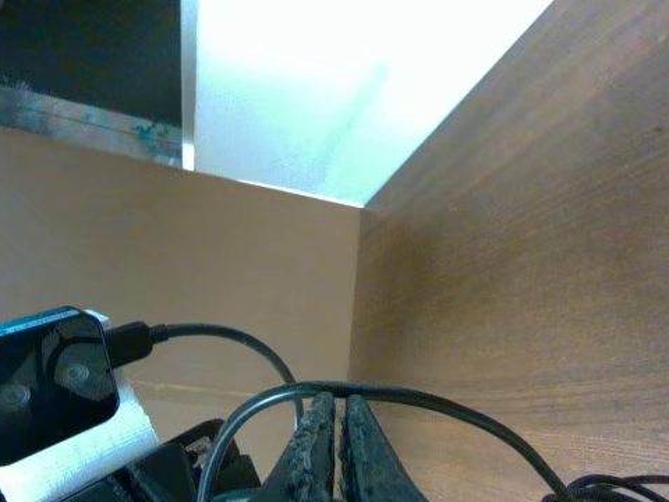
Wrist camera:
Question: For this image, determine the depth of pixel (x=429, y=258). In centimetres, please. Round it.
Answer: about 64 centimetres

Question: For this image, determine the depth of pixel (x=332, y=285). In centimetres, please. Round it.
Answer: about 89 centimetres

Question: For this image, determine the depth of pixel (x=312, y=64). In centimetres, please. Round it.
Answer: about 60 centimetres

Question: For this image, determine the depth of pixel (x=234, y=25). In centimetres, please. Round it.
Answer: about 56 centimetres

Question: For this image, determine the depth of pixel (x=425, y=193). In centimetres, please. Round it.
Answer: about 70 centimetres

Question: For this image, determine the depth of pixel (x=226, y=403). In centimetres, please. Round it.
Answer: about 75 centimetres

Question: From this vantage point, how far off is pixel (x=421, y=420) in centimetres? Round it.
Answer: about 57 centimetres

